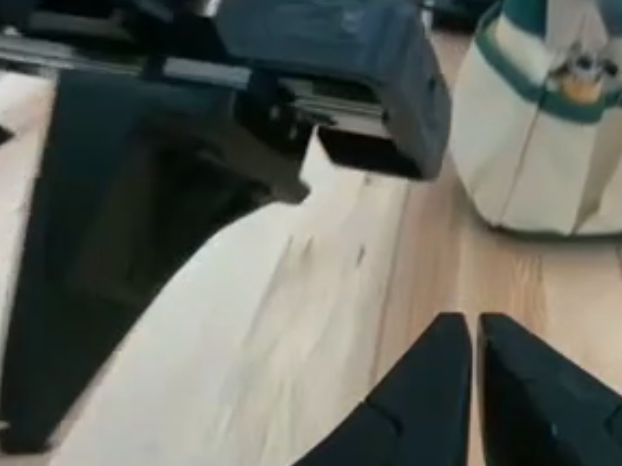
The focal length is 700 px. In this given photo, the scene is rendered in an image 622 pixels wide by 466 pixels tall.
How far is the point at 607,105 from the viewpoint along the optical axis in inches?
12.55

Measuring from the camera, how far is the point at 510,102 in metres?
0.342

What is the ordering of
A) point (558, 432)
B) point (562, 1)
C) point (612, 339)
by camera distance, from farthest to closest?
point (612, 339)
point (562, 1)
point (558, 432)

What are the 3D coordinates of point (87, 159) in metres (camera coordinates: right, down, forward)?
(-0.038, -0.013, 0.126)

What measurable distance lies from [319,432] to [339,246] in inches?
5.08

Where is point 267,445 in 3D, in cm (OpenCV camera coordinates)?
(-1.5, 7.9, 26.8)

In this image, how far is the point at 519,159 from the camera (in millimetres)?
354

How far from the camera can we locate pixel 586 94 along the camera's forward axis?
317 millimetres

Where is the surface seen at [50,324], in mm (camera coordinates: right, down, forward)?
(-44, 15, 127)

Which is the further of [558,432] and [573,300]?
[573,300]

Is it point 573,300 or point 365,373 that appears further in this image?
point 573,300

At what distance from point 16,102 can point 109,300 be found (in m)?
0.398

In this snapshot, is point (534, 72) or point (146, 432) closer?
point (146, 432)

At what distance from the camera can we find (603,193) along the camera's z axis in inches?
14.06

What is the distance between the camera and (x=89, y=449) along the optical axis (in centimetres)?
26.2

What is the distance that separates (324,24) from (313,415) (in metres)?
0.192

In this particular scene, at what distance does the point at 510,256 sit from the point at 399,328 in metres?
0.095

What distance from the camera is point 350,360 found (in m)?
0.308

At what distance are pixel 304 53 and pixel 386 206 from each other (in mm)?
299

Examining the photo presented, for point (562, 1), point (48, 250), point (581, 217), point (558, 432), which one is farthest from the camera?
point (581, 217)

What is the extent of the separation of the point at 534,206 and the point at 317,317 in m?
0.135

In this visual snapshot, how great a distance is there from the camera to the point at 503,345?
8.8 centimetres

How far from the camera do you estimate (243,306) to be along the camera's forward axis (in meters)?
0.335
